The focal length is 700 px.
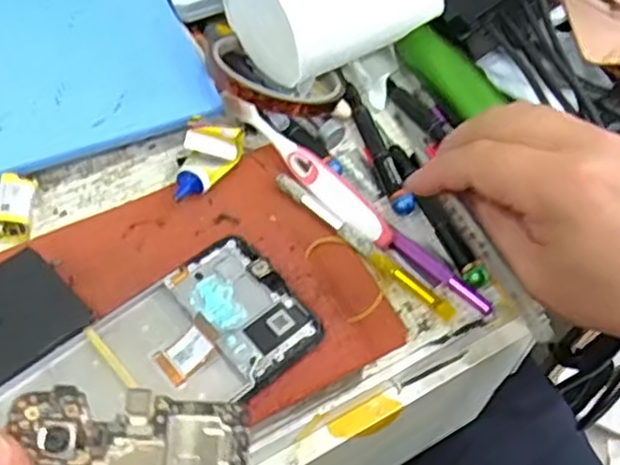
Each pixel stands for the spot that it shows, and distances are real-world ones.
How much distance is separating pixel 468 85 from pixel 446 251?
113mm

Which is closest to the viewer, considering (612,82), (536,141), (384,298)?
(536,141)

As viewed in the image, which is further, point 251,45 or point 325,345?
point 251,45

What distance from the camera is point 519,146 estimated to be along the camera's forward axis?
12.23 inches

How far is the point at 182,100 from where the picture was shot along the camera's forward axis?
0.420 metres

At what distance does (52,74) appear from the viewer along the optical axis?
1.390ft

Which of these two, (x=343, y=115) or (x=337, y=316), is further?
(x=343, y=115)

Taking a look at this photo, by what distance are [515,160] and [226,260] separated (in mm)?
144

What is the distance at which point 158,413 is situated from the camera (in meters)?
0.199

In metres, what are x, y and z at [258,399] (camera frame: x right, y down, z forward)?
(-0.023, 0.074, 0.309)

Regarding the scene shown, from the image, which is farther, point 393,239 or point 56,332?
point 393,239

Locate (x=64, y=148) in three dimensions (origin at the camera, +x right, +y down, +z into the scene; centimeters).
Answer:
(-14.1, -4.8, 40.0)

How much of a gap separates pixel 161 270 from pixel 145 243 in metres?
0.044

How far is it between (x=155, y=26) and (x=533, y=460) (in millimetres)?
417

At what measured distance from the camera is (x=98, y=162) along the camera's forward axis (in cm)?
42.3

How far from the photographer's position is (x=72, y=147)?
0.403 meters

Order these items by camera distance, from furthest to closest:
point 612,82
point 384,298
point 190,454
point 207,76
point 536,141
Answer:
point 612,82 → point 207,76 → point 384,298 → point 536,141 → point 190,454

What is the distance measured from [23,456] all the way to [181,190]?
0.224 meters

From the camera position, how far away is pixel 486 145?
0.320 m

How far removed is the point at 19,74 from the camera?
423 mm

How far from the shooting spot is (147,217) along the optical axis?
1.290 ft

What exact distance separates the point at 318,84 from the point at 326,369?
0.201m

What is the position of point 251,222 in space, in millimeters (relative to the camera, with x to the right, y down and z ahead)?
(-33, -6, 393)
